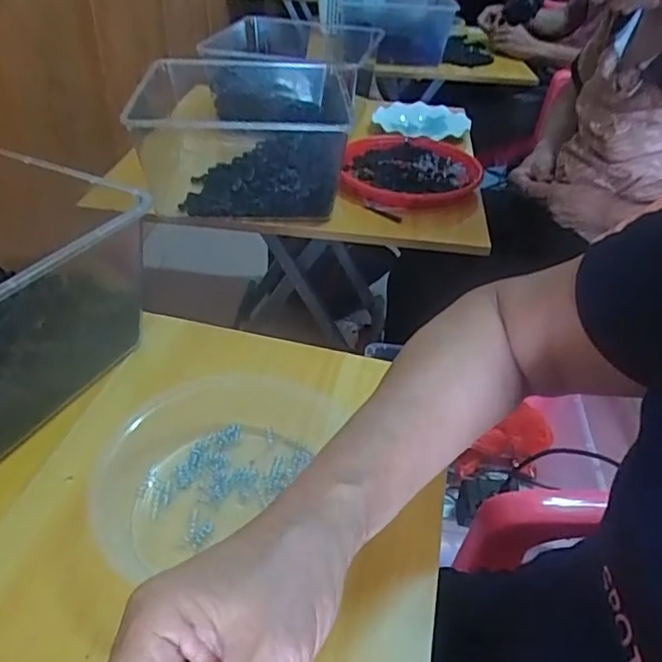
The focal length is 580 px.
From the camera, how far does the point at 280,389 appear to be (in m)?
0.464

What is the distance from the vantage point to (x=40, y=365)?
474 mm

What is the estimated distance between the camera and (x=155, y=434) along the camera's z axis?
0.461 m

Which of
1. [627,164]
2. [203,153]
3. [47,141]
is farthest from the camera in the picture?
[47,141]

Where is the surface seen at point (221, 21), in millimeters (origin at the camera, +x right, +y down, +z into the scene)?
(-357, -1010, 1897)

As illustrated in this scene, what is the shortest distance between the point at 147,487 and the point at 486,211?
639mm

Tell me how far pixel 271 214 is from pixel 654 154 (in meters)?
0.518

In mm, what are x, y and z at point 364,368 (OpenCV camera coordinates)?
(33, 37, 566)

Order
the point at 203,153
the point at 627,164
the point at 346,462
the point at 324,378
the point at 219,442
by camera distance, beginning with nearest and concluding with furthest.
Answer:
the point at 346,462, the point at 219,442, the point at 324,378, the point at 627,164, the point at 203,153

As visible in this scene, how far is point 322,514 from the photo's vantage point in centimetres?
24.7

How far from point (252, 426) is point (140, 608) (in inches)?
10.75

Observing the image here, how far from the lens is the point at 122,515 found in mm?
411

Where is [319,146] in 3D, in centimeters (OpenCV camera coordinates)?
(-1.7, -28.2, 88.5)

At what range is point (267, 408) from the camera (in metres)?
0.468

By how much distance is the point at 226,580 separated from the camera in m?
0.213

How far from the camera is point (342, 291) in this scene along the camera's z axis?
52.98 inches

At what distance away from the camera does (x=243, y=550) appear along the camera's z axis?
8.91 inches

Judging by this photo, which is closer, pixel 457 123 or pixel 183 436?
pixel 183 436

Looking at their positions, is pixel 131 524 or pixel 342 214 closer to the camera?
pixel 131 524

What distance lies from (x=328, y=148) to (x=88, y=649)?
74.0cm

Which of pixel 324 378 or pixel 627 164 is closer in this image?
pixel 324 378

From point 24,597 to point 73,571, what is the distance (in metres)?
0.030

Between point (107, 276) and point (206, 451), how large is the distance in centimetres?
23.1
